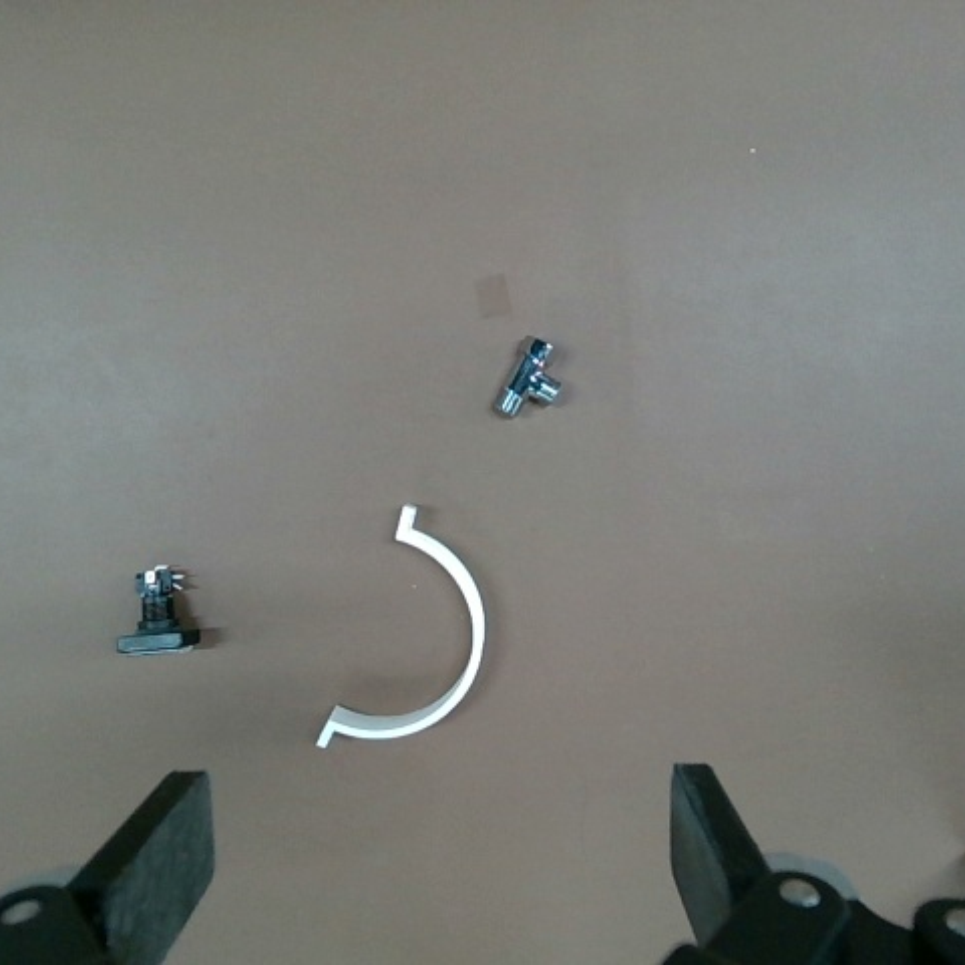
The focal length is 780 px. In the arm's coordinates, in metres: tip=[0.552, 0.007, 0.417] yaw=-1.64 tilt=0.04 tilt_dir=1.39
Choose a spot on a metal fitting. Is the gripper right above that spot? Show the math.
Metal fitting: pixel (531, 382)
Going straight down, the gripper lands at: (502, 527)
Offset right in the image ≈ 0.025 m
Offset up in the image ≈ 0.105 m
Image right, in the arm's axes = (cos(yaw), sin(yaw)) = (cos(-1.64), sin(-1.64)) = (-0.069, -0.998)
Image up, in the arm's axes = (-sin(yaw), cos(yaw)) = (0.998, -0.069)
Move = offset right × image right + offset up × image up = 0.025 × (-0.069, -0.998) + 0.105 × (0.998, -0.069) = (0.103, -0.032) m
New position = tip + move = (0.552, 0.007) + (0.103, -0.032) = (0.655, -0.025) m
Distance to move = √(0.103² + (-0.032)²) = 0.108 m
Lined up (within 0.02 m)? 0.108 ≥ 0.02, so no
